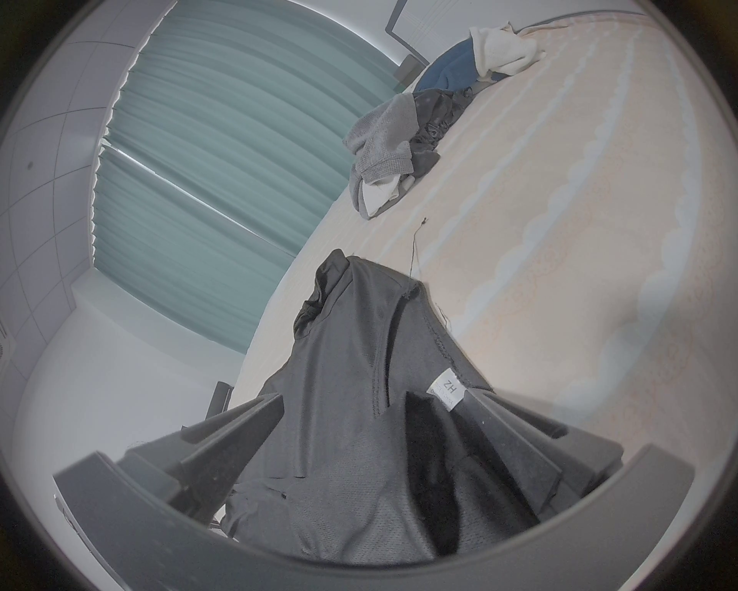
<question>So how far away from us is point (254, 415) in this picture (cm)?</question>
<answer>Depth: 6.6 centimetres.</answer>
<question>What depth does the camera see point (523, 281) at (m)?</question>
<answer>The depth is 0.095 metres.</answer>
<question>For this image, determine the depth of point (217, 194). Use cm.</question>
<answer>Point (217, 194) sits about 122.8 centimetres away.</answer>
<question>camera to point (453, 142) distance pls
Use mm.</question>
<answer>The depth is 248 millimetres.</answer>
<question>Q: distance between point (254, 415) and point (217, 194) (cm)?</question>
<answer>Close to 183.8 centimetres.</answer>
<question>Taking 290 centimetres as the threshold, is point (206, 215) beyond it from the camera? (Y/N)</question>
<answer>N</answer>
